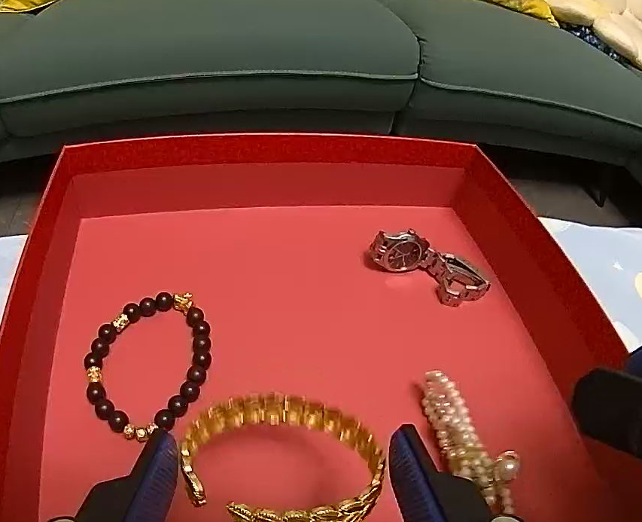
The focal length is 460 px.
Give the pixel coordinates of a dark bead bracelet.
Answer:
(145, 371)

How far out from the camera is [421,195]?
288 millimetres

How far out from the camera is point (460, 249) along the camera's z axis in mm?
270

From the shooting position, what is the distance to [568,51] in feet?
2.798

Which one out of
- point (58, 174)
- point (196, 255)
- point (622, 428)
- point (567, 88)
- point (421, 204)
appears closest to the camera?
point (622, 428)

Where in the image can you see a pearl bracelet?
(466,438)

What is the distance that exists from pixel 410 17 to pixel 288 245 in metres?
0.741

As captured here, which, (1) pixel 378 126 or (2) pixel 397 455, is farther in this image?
(1) pixel 378 126

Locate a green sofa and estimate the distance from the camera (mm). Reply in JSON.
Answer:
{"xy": [208, 43], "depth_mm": 640}

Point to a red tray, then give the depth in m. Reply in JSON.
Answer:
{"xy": [24, 300], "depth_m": 0.149}

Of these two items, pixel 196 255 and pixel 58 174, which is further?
pixel 196 255

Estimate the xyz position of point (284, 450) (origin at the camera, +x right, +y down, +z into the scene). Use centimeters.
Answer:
(-1.3, 7.1, 16.5)

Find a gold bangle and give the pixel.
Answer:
(282, 469)

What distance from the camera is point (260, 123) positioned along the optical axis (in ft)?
2.516

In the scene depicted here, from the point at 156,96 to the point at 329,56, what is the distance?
27.3cm

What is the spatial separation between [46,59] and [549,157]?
133.5cm

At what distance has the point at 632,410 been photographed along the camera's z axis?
0.089 m

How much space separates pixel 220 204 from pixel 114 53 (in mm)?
513

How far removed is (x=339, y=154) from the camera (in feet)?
0.845

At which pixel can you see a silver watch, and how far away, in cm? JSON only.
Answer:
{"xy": [427, 261], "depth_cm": 24.6}

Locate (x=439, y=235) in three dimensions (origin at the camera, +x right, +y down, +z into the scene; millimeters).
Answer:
(71, -16, 276)

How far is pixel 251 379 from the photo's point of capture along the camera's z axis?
7.33 inches

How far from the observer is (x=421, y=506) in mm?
85
